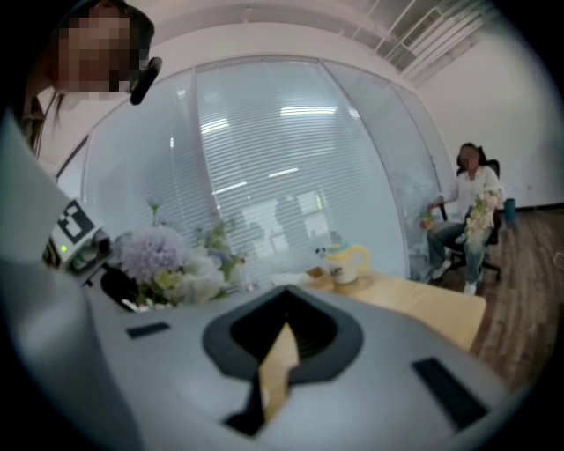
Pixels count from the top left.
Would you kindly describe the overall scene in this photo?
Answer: This is a wide, fisheye-style view of an indoor room that looks like an office, with large glass panels and blinds along one side. A grey device with a dark opening fills the foreground, with flowers and a light wooden table beyond it. One person is partly visible at the upper left, and another is on the right above a wood-look floor.
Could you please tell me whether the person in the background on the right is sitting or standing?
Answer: The person on the right is sitting in a chair.
checking depth order, the spot at pixel 270,166 or the spot at pixel 347,263 nearer the camera?
Answer: The spot at pixel 347,263.
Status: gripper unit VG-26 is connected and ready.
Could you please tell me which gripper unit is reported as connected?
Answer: The connected gripper unit is VG-26.
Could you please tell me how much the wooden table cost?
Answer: I'm sorry, but the photo doesn't show what the table cost, so I can't tell.
